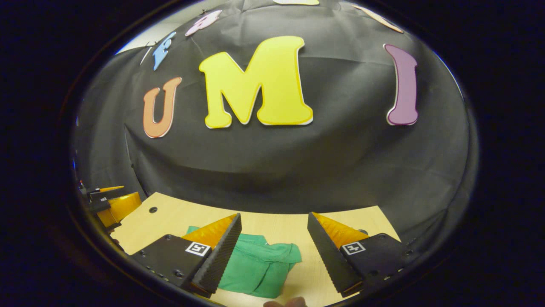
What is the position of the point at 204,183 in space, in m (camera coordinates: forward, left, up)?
(0.507, 0.290, -0.124)

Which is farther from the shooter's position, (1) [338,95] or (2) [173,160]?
(2) [173,160]

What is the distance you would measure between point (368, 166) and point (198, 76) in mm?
657

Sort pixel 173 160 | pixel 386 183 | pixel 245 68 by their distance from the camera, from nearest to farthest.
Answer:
1. pixel 245 68
2. pixel 386 183
3. pixel 173 160

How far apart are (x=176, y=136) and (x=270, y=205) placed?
48.1 centimetres

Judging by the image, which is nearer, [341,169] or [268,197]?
[341,169]

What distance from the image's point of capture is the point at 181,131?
0.421 meters

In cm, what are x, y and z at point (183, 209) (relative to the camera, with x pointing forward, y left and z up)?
(45.2, 38.9, -25.6)

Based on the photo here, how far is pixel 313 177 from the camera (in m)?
0.402

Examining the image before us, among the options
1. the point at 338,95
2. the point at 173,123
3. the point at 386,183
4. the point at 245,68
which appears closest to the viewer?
the point at 338,95

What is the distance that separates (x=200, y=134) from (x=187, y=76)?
0.275m

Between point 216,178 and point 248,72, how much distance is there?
1.377ft

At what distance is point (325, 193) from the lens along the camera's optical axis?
0.423 meters

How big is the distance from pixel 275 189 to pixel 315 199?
14.7 centimetres

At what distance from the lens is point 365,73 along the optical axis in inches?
8.35

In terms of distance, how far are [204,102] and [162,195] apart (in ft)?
1.967

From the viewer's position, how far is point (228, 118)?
372mm

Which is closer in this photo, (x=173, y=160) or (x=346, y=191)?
(x=346, y=191)

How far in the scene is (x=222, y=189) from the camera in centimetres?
50.3

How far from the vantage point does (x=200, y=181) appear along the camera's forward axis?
508 mm

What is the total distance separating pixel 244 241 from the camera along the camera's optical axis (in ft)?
1.078

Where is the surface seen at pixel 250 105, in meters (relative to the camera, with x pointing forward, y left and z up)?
(0.336, 0.060, 0.155)

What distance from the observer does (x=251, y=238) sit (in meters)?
0.340
